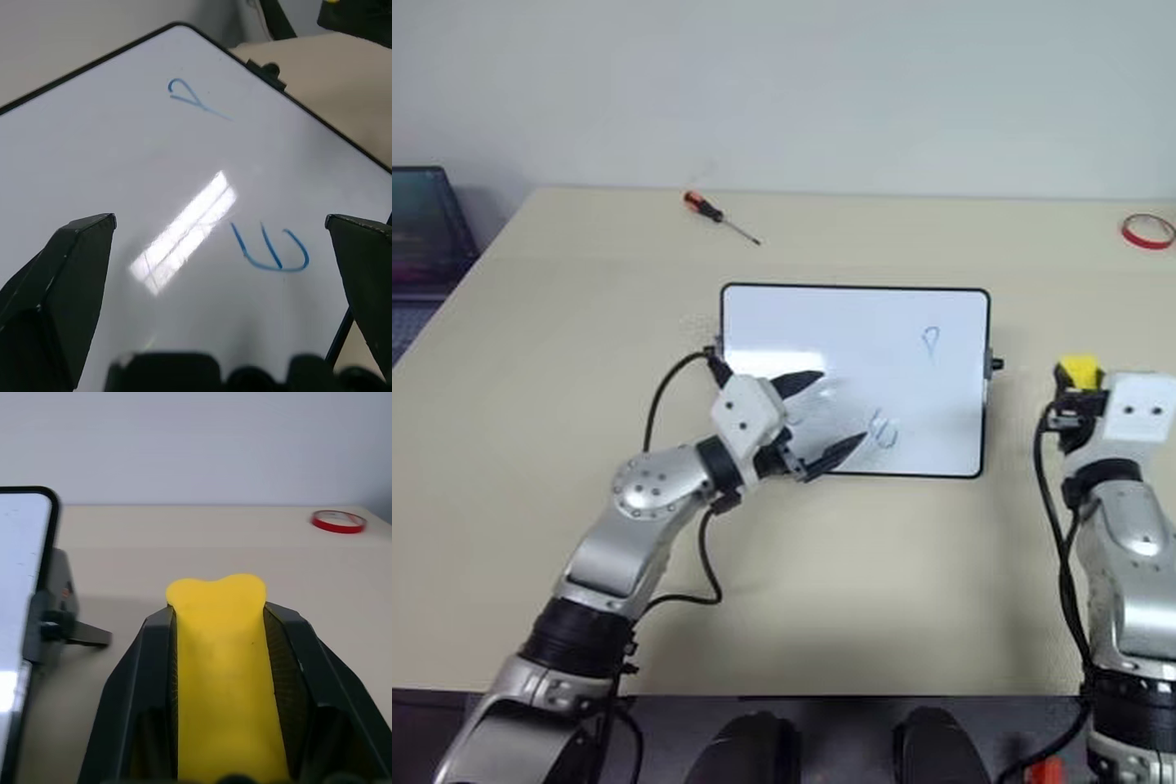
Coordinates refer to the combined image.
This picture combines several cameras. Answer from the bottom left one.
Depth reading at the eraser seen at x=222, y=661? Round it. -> roughly 9 centimetres
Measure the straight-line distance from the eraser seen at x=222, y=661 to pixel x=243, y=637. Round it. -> roughly 1 centimetre
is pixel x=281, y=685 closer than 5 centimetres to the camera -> no
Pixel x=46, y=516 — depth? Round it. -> roughly 17 centimetres
